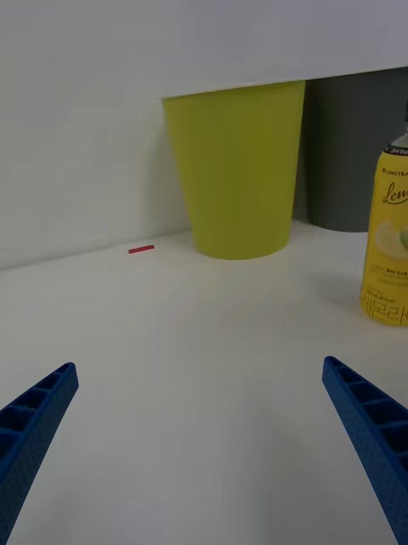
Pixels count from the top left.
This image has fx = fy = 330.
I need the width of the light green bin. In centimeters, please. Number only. 16.7
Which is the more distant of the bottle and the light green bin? light green bin
